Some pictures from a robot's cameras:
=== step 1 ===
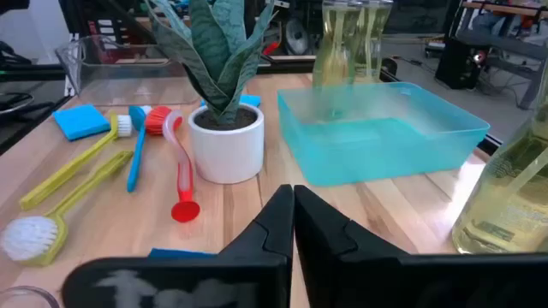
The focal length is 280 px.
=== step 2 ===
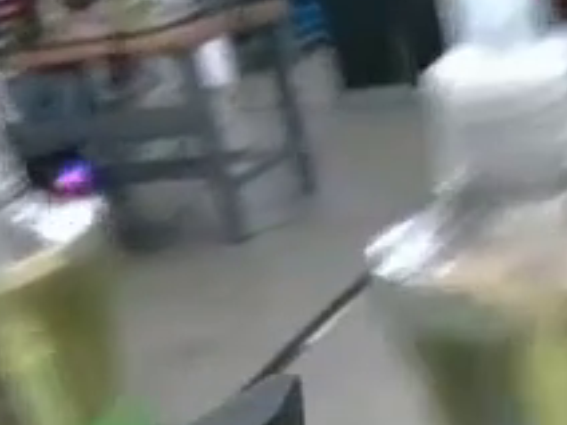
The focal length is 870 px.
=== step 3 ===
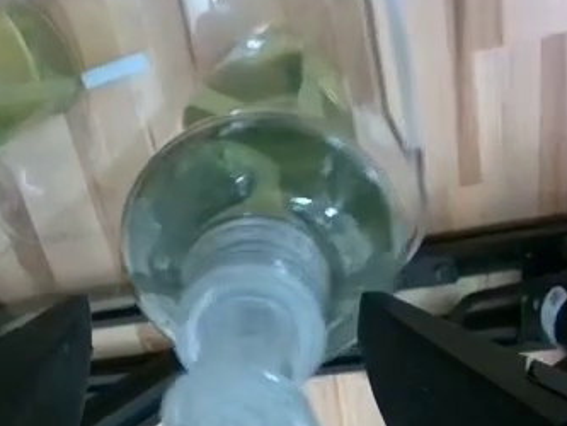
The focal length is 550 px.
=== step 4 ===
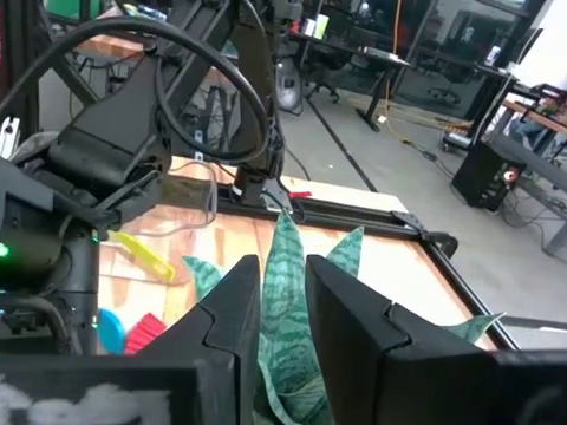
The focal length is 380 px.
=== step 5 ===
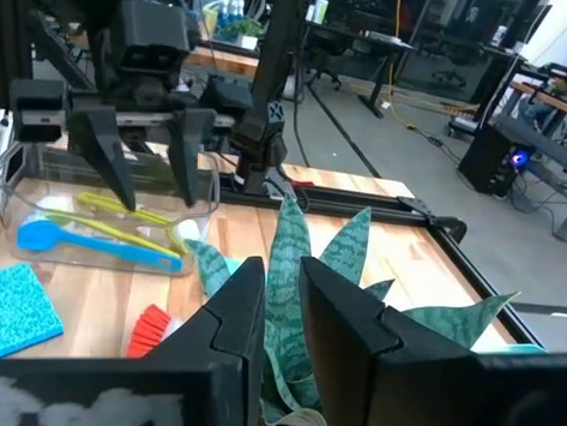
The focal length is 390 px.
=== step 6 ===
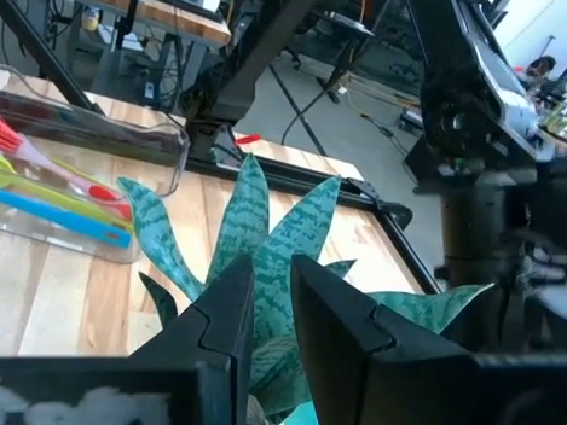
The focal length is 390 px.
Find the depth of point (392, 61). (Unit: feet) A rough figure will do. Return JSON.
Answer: {"result_ft": 18}
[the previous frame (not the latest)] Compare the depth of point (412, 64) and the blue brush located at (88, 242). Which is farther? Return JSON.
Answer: {"result": "point (412, 64)"}
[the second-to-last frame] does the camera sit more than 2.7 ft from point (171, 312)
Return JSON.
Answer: {"result": false}
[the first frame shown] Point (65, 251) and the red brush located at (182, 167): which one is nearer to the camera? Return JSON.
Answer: {"result": "point (65, 251)"}
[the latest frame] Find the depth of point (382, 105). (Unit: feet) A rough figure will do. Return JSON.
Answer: {"result_ft": 17}
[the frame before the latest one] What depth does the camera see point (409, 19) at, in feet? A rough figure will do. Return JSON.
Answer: {"result_ft": 16}
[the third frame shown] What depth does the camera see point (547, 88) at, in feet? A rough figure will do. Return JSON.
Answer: {"result_ft": 1}
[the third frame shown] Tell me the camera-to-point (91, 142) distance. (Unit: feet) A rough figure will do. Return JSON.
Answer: {"result_ft": 1}
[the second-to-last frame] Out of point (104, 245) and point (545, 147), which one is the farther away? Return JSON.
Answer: {"result": "point (545, 147)"}
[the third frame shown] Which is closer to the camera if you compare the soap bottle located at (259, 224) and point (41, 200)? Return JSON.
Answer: {"result": "soap bottle located at (259, 224)"}
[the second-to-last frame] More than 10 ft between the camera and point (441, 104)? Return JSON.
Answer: {"result": true}
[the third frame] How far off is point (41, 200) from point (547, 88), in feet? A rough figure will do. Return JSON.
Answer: {"result_ft": 1}
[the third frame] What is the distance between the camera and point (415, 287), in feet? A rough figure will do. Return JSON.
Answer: {"result_ft": 1}
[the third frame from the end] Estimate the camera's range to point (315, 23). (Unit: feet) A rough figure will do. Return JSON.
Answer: {"result_ft": 13}
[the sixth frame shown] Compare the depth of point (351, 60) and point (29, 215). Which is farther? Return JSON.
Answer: {"result": "point (351, 60)"}
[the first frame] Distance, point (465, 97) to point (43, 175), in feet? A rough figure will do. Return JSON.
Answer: {"result_ft": 11}
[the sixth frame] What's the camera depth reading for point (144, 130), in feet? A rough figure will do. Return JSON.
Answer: {"result_ft": 2}
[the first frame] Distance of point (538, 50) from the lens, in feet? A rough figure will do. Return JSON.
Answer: {"result_ft": 8}
